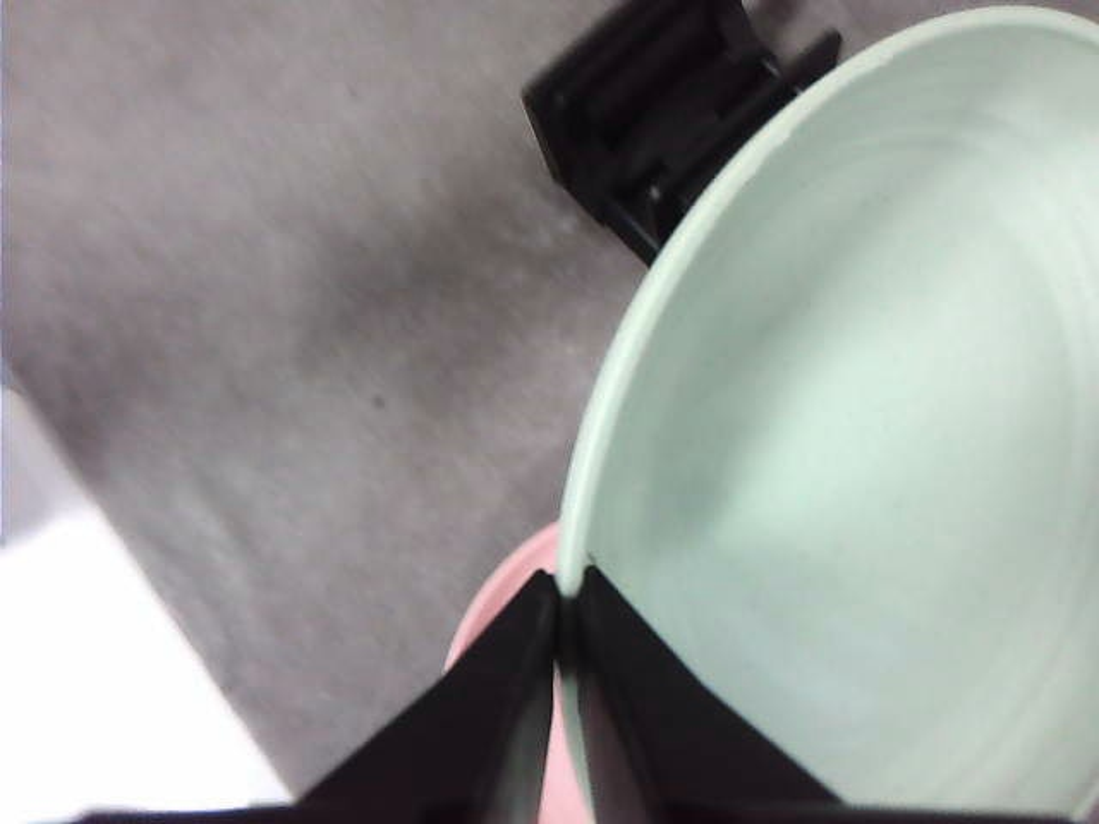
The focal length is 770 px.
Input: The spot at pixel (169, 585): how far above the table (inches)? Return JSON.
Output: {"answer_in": 0.0}
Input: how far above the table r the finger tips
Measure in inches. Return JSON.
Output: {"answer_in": 9.8}
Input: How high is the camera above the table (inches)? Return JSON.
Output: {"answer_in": 14.8}
